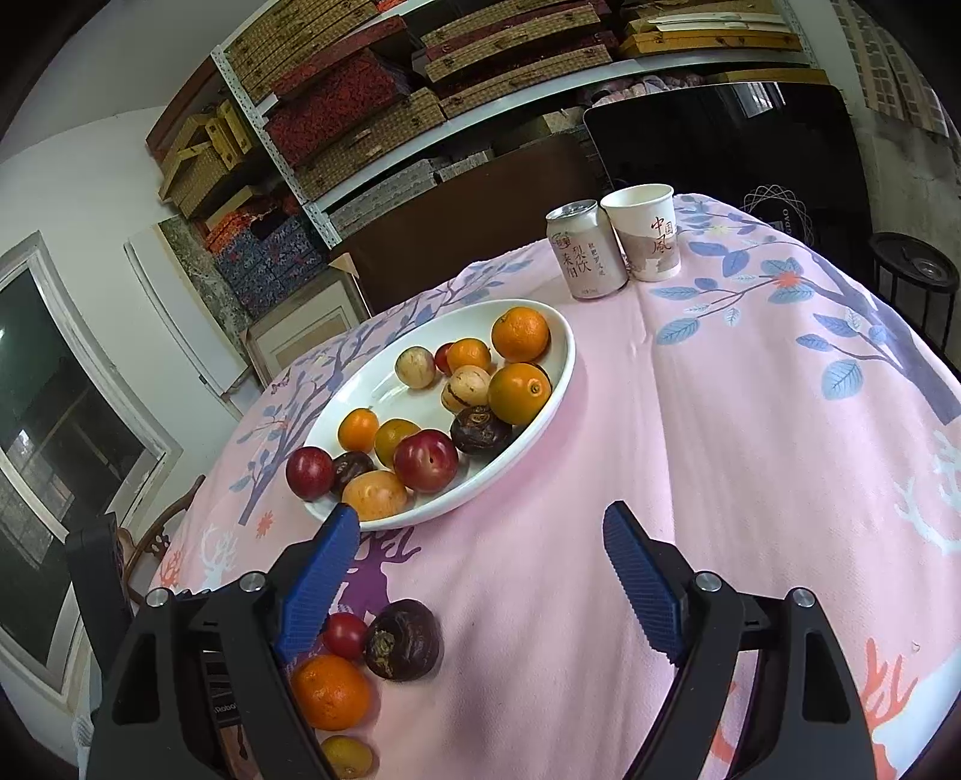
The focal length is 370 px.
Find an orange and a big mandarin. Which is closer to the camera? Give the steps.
Orange: at (518, 334), depth ≈ 28.0 cm
Big mandarin: at (518, 391), depth ≈ 21.0 cm
Comparison: 21.0 < 28.0
Answer: big mandarin
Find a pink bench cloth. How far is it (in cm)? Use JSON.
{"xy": [772, 420], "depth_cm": 15.3}
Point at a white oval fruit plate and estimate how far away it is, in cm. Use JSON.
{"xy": [375, 388], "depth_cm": 38.0}
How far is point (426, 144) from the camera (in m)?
0.897
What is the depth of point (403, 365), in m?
0.328
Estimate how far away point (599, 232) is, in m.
0.300
